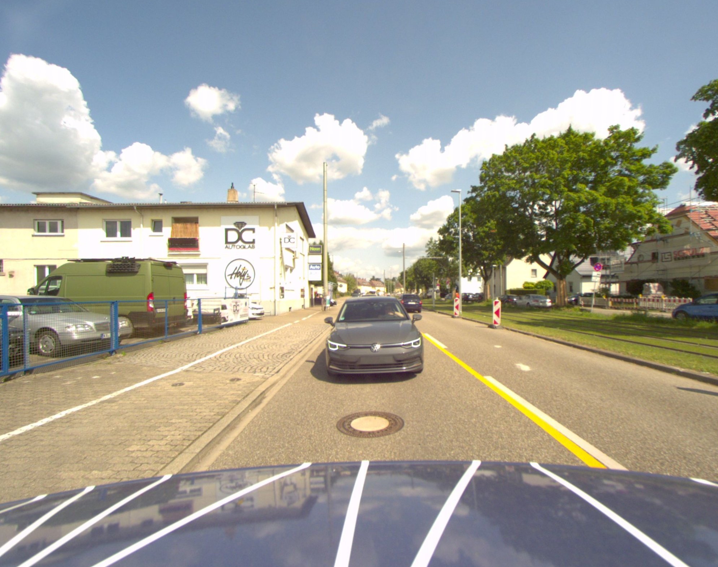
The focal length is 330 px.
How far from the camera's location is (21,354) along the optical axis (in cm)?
562

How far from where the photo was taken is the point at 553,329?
14159mm

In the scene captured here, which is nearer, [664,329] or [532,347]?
[532,347]

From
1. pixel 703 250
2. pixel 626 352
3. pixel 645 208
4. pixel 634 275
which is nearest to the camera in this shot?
pixel 626 352

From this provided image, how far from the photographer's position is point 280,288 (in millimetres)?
21705

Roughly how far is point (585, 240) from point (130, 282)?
30428mm

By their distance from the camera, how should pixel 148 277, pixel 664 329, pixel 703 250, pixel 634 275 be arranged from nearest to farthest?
pixel 148 277 → pixel 664 329 → pixel 703 250 → pixel 634 275

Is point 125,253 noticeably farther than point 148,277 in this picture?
Yes

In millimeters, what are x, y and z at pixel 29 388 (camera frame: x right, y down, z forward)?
(-5522, 1766, 5566)

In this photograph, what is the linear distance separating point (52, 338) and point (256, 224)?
15.1 meters

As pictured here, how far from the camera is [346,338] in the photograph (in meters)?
5.83

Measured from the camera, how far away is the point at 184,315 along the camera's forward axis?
479 inches

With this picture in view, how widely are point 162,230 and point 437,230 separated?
34.2 m

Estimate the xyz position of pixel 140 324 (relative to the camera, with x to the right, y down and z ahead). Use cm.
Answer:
(-562, 107, 856)

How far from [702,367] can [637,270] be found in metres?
36.6

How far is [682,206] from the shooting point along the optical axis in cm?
2925

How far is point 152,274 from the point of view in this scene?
10604 millimetres

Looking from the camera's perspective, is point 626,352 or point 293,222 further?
point 293,222

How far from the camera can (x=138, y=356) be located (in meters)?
8.42

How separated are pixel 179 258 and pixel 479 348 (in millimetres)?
20018

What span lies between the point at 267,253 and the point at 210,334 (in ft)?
32.6

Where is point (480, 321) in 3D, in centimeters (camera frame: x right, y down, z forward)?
(646, 205, 1731)

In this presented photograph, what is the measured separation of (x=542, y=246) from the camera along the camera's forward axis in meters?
25.7
